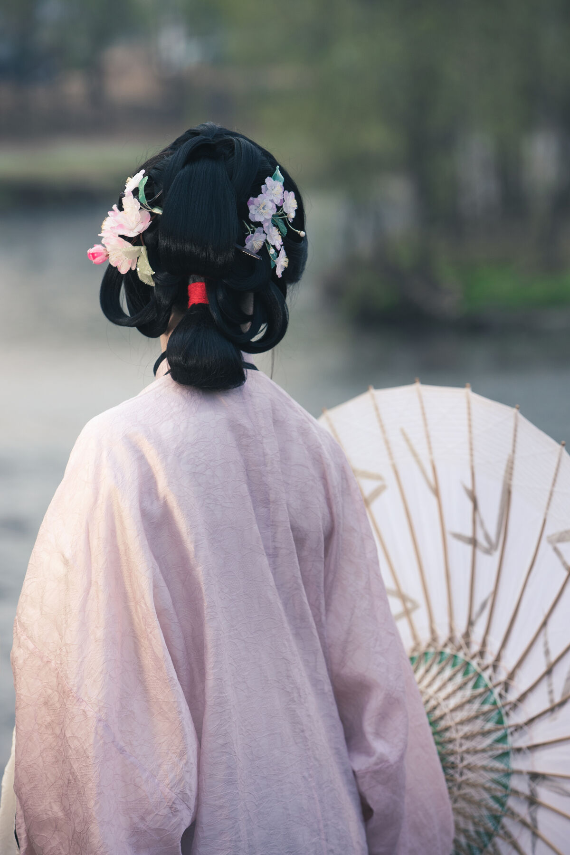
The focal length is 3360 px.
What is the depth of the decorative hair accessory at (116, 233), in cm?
383.0
